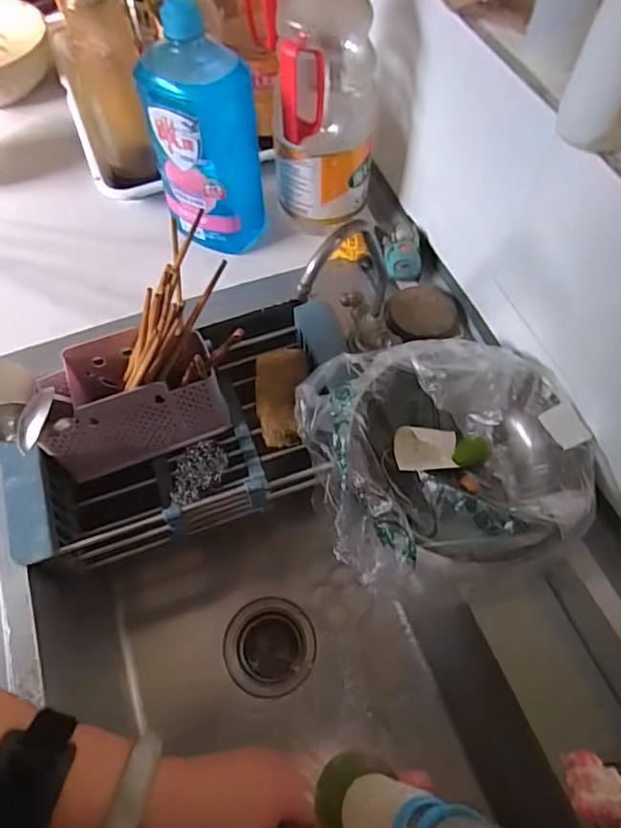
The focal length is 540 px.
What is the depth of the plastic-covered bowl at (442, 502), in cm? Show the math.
Opposite edges: (299, 436), (591, 436)
True size ≈ 27.7 cm
Size in pixels = 591 - 299 = 292 px
Distance from the camera = focal length * true size / size in pixels = 540 * 27.7 / 292 = 51.2 cm
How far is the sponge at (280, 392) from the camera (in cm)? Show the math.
Opposite edges: (282, 348), (282, 448)
True size ≈ 11.7 cm
Size in pixels = 448 - 348 = 100 px
Distance from the camera = focal length * true size / size in pixels = 540 * 11.7 / 100 = 63.2 cm
